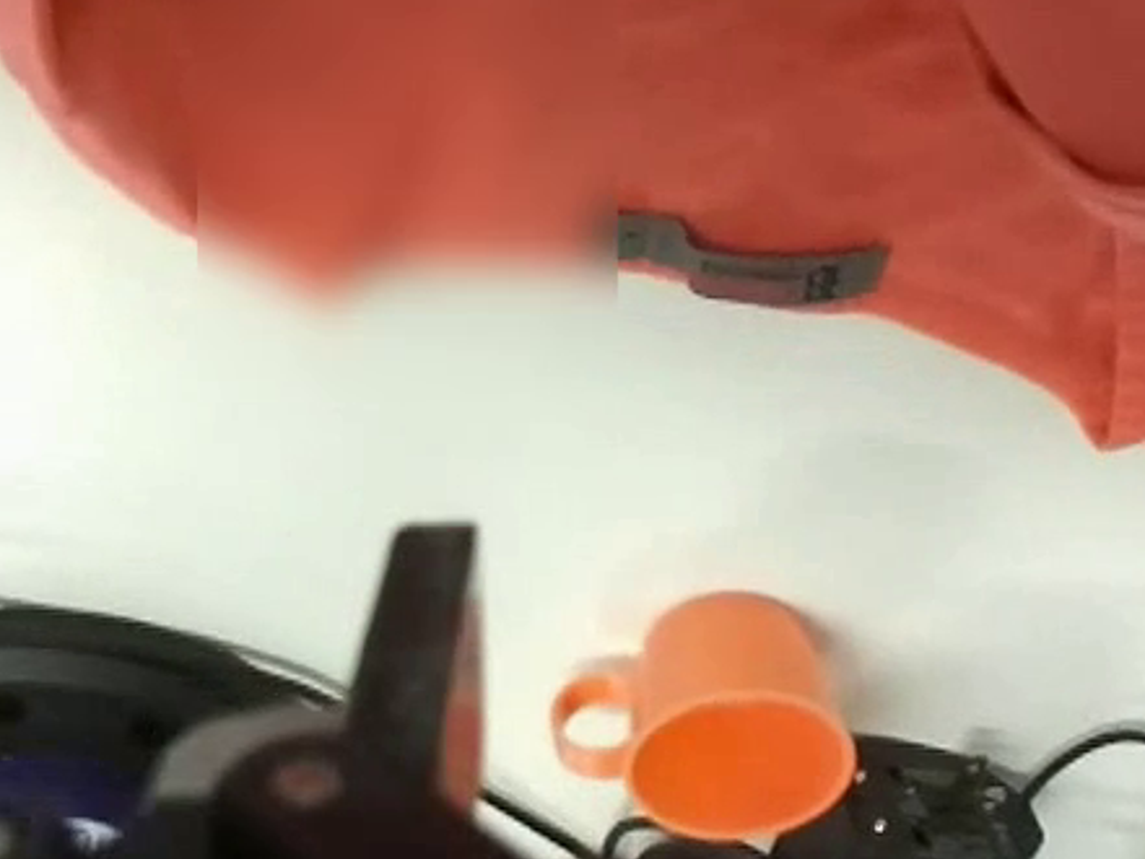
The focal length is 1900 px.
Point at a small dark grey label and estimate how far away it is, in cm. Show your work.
Pixel: (759, 266)
Opposite edges: (613, 246), (875, 286)
Span in pixels = sqrt((875 - 613)^2 + (286 - 246)^2) = 265 px
Actual span: about 5.9 cm
Distance from the camera = focal length * actual span / span in pixels = 1900 * 5.9 / 265 = 42.3 cm
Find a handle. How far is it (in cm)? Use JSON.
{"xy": [569, 709], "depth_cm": 51.5}
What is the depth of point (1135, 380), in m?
0.44
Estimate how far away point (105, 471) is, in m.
0.47
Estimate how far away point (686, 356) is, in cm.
45.3
